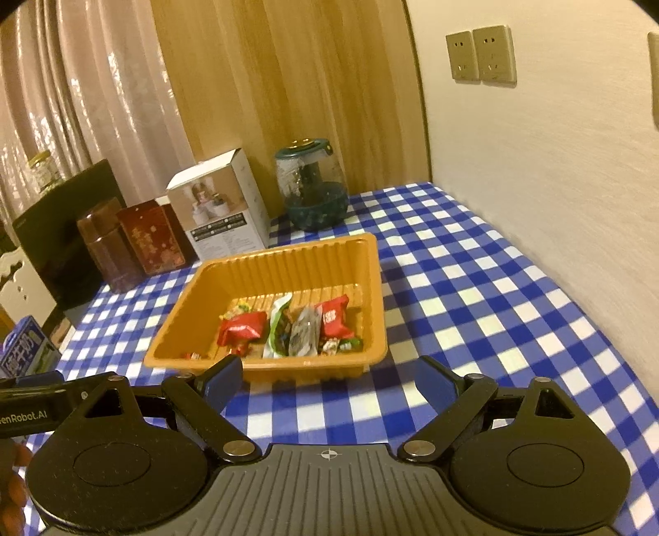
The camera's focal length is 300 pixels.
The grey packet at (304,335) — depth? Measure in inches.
Looks like 13.0 in.
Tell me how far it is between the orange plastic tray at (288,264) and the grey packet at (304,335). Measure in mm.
The distance is about 142 mm.
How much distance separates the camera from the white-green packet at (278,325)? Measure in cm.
36.0 cm, roughly.
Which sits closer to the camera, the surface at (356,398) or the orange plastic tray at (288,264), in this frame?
The surface at (356,398) is closest.
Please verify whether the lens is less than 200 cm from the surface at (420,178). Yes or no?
yes
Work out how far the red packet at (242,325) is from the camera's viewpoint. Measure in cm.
38.1 cm from the camera.
